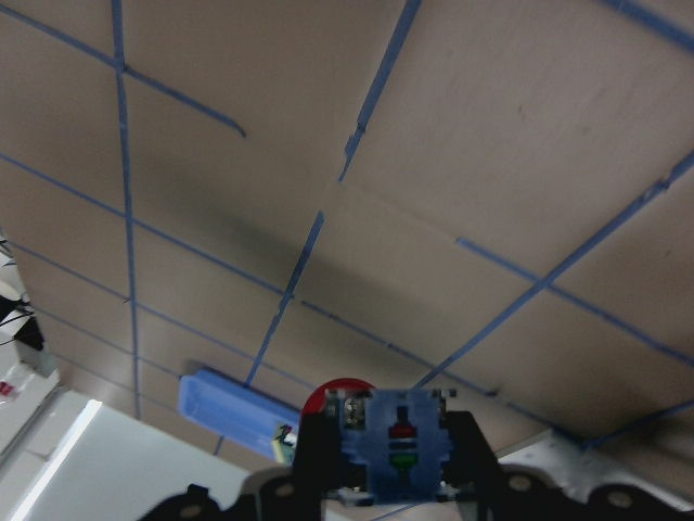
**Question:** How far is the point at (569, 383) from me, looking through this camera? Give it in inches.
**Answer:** 25.4

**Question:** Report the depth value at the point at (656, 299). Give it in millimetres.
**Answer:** 494

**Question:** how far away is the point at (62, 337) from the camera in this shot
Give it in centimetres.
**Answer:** 113.1

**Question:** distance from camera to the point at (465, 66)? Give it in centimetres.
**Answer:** 38.5

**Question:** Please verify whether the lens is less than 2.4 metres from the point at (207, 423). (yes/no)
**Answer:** Yes.

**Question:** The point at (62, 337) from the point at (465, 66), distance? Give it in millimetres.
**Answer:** 1094

